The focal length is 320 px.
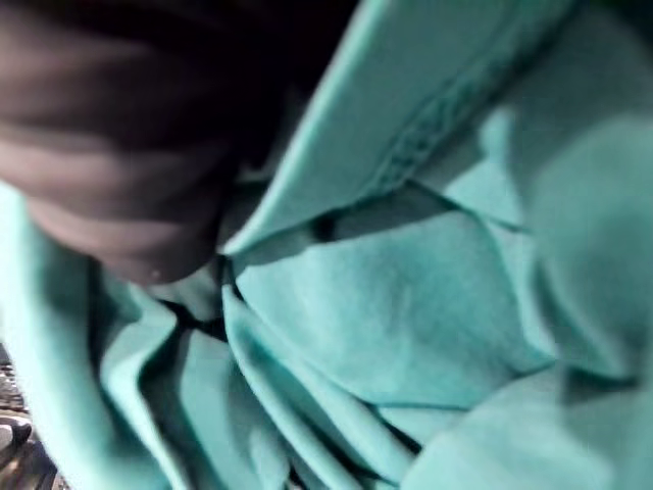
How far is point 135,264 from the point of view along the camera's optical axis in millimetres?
71

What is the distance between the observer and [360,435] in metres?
0.073

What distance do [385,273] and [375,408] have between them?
1.29 inches

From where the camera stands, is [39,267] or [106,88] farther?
[39,267]

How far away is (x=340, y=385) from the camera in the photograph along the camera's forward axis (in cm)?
7.3

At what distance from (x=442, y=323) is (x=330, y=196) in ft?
0.110

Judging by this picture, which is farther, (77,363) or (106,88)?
(77,363)

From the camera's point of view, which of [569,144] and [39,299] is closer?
[569,144]

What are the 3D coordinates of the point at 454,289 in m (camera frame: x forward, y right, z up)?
(0.064, 0.027, -0.005)

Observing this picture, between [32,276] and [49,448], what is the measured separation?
0.043m

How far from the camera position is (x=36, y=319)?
0.244ft

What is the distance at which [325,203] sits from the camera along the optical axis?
0.209ft

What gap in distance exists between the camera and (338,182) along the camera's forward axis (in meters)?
0.060

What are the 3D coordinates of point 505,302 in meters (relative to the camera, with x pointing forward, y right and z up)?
(0.062, 0.036, -0.008)

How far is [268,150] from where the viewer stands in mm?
66

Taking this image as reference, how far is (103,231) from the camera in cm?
6.5

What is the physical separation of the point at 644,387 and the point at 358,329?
0.150 ft

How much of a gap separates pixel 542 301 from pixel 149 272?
8.0 centimetres

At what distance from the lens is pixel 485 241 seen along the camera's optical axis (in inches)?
2.43

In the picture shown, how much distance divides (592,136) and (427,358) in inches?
1.84

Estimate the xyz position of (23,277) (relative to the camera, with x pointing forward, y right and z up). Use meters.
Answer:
(0.072, -0.067, -0.003)
